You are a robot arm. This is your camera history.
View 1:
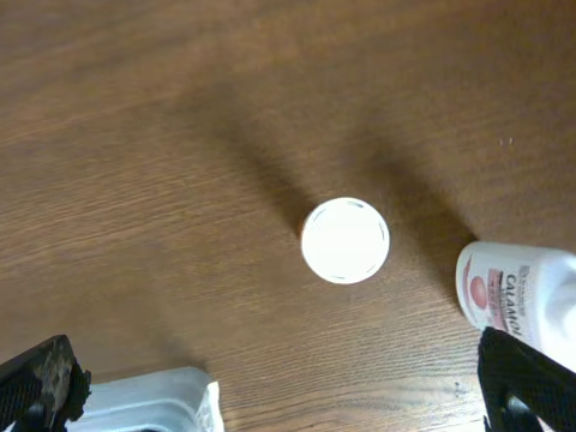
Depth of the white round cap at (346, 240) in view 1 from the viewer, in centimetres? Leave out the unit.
15.7
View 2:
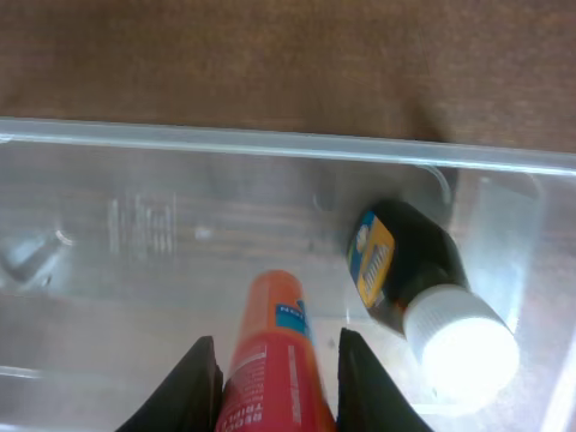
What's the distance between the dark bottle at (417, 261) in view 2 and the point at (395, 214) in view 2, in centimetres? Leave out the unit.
4.2
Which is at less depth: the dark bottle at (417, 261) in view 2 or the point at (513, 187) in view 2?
dark bottle at (417, 261) in view 2
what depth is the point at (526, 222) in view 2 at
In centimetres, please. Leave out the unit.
23.5
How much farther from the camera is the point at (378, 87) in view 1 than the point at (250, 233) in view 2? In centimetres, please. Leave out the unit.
5.8
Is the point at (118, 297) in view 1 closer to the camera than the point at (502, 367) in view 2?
no
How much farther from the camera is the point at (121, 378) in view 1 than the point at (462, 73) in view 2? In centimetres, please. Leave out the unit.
8.0
